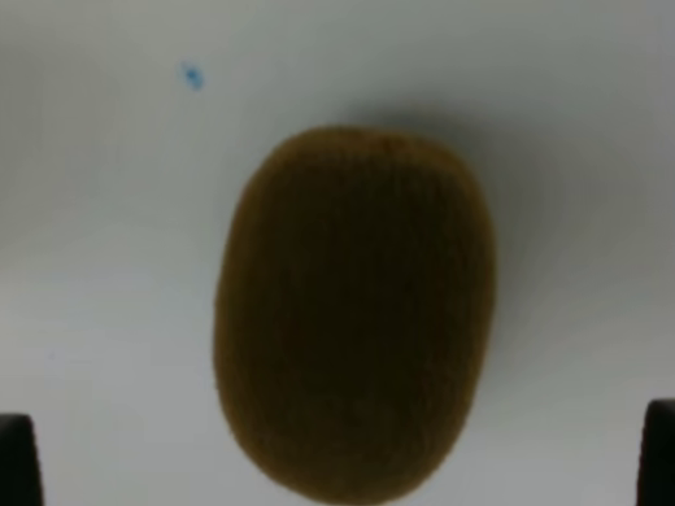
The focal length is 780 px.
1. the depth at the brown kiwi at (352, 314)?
139 mm.
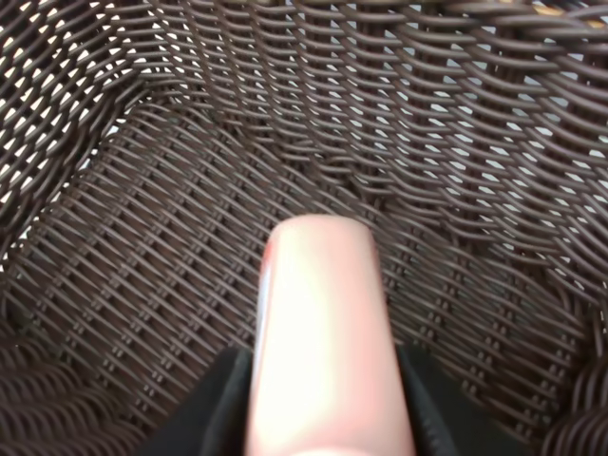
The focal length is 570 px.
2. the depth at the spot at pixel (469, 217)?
246 mm.
